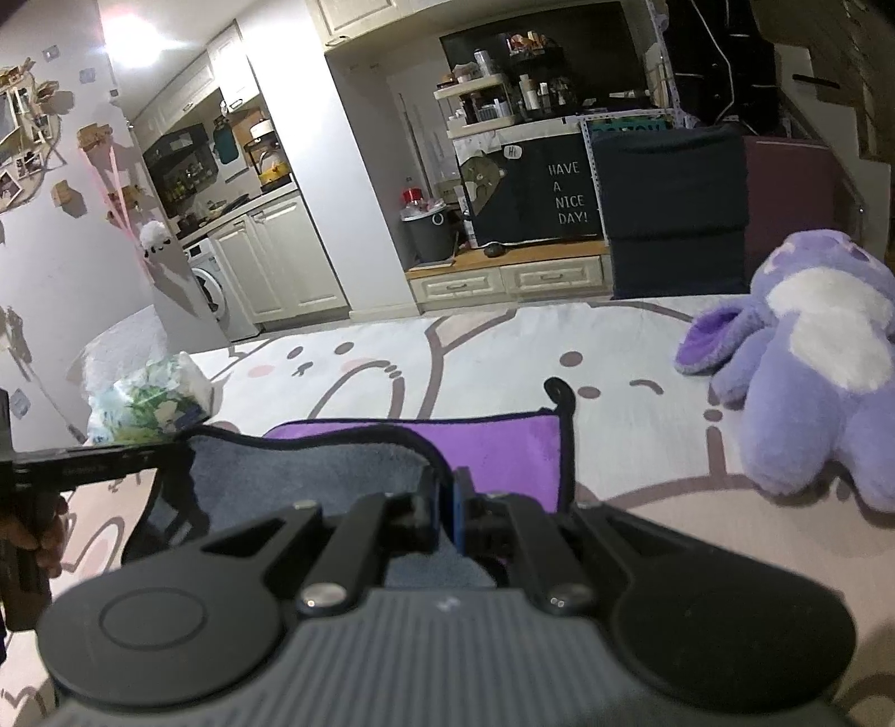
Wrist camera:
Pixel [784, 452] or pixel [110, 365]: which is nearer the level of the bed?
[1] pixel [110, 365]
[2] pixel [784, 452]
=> [2] pixel [784, 452]
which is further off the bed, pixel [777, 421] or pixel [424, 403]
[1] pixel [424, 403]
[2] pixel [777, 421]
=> [2] pixel [777, 421]
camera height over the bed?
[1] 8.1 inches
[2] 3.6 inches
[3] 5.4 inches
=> [1] 8.1 inches
